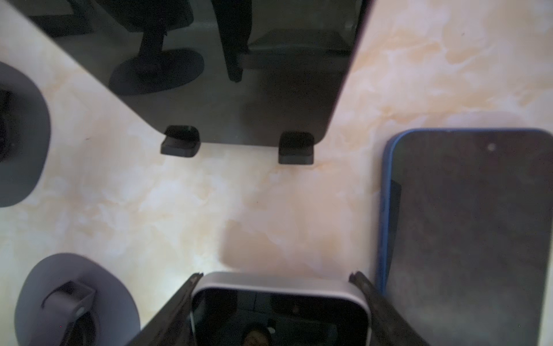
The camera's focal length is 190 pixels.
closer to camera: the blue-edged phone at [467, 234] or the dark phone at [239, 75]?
the dark phone
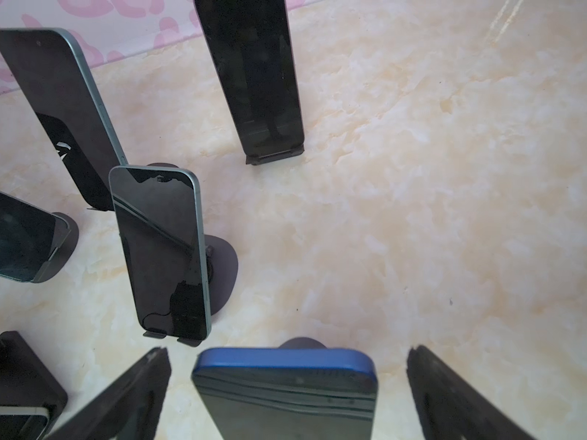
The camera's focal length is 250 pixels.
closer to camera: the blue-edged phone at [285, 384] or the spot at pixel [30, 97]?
the blue-edged phone at [285, 384]
